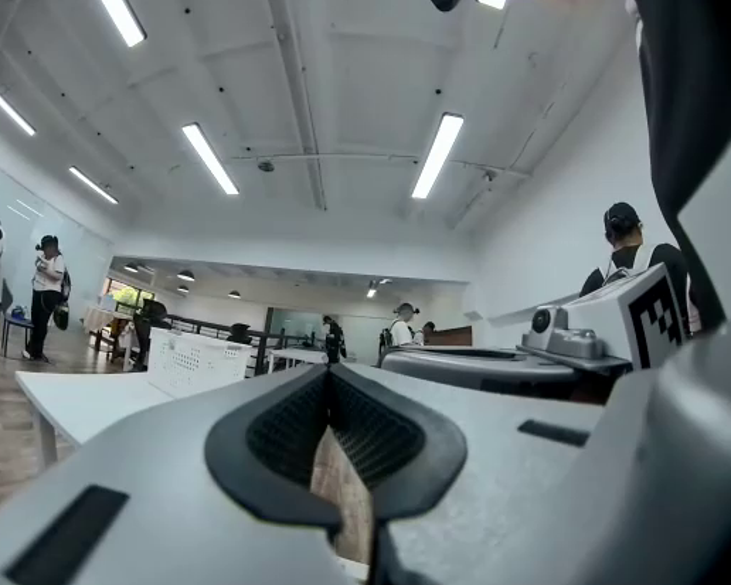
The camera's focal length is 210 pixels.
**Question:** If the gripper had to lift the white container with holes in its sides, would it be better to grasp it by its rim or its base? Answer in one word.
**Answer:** Rim

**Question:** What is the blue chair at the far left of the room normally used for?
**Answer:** Sitting on

**Question:** Which is closer to where the photo was taken from, the spot at pixel (336, 184) or the spot at pixel (449, 241)?
**Answer:** The spot at pixel (336, 184)

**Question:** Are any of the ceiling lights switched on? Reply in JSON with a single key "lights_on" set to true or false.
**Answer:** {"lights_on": true}

**Question:** From the camera, how far is the basket seen at (197, 360)? (in metres)
**Answer:** 0.5m

**Question:** which is nearer, the spot at pixel (421, 92) or the spot at pixel (370, 118)
**Answer:** The spot at pixel (421, 92)

